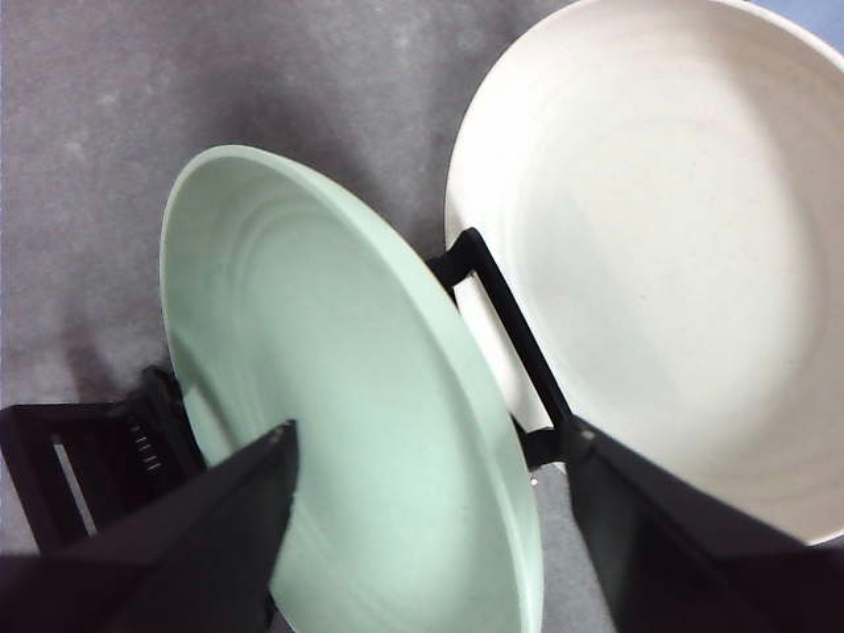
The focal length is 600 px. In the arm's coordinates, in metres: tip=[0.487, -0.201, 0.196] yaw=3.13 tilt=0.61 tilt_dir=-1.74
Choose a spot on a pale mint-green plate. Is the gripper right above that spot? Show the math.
Pale mint-green plate: pixel (306, 315)
Where the gripper would land: (412, 446)
Gap right in the image: about -0.037 m
Gap up in the image: about 0.046 m
Image right, in the arm's axes = (cos(yaw), sin(yaw)) = (cos(3.13), sin(3.13)) = (-1.000, 0.012)
Image up, in the arm's axes = (-sin(yaw), cos(yaw)) = (-0.012, -1.000)
Move = gap right * image right + gap up * image up = -0.037 * (-1.000, 0.012) + 0.046 * (-0.012, -1.000) = (0.036, -0.046) m
Goal = tip + move = (0.487, -0.201) + (0.036, -0.046) = (0.523, -0.247) m
Length of the move = sqrt(0.036^2 + (-0.046)^2) = 0.058 m
Lined up (within 0.02 m)? 0.058 >= 0.02, so no
